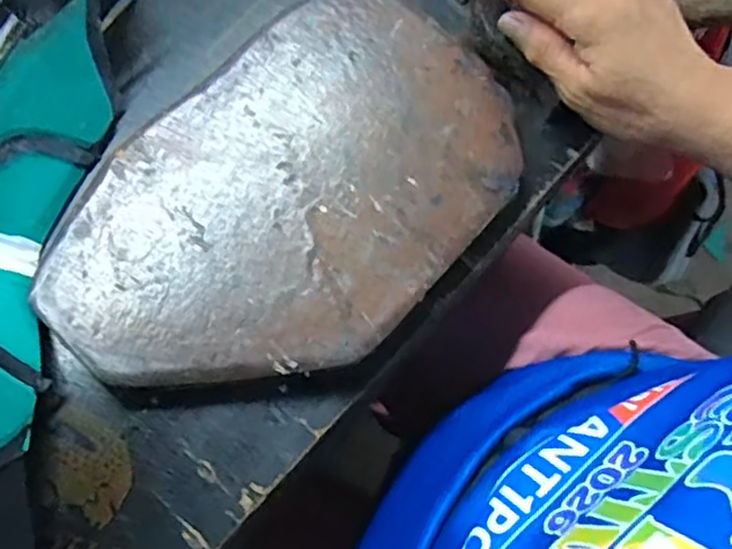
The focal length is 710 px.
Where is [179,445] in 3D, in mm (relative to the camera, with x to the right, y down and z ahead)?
(-94, 86, 352)

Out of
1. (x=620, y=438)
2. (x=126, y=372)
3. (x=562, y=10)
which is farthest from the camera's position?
(x=562, y=10)

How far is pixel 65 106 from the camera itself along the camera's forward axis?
0.377 meters

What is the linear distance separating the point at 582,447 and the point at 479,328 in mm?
168

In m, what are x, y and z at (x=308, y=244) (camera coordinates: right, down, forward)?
(-0.030, -0.016, 0.371)

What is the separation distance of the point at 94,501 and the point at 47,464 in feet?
0.100

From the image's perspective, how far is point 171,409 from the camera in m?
0.357

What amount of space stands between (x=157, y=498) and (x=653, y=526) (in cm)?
22.7

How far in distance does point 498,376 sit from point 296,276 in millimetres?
164

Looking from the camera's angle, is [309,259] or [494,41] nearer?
[309,259]

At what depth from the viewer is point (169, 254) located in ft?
1.198

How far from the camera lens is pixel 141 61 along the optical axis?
425 millimetres

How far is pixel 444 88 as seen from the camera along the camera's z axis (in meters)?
0.409

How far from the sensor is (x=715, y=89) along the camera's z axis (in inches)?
15.08

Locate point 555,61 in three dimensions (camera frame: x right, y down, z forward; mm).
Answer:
(102, -115, 396)

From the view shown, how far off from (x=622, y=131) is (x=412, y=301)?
0.484 ft

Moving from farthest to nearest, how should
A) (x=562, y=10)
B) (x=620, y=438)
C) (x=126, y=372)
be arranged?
(x=562, y=10) → (x=126, y=372) → (x=620, y=438)

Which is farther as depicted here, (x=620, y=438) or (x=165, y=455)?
(x=165, y=455)

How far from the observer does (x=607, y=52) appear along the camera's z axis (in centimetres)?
37.5

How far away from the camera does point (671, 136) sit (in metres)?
0.384

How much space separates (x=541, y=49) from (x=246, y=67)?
6.43 inches

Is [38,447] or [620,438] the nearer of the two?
[620,438]

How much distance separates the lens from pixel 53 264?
358mm
